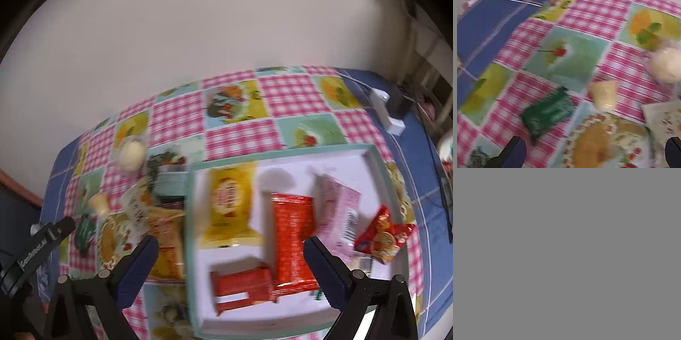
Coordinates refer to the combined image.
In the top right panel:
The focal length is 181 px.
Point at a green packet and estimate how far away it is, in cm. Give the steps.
Pixel: (548, 113)
Edges: (526, 129), (569, 96)
Apparent size = √((569 − 526)² + (129 − 96)²) = 54 px
Real size ≈ 7.2 cm
Depth = focal length × real size ÷ apparent size = 181 × 7.2 ÷ 54 = 24.1 cm
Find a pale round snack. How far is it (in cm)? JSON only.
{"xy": [668, 65], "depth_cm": 24.3}
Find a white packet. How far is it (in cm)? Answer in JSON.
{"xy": [666, 125], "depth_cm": 22.2}
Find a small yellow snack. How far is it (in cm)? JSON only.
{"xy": [604, 94], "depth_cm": 23.1}
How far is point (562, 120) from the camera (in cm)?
24.8
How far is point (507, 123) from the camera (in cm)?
24.6
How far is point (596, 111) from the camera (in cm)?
25.5
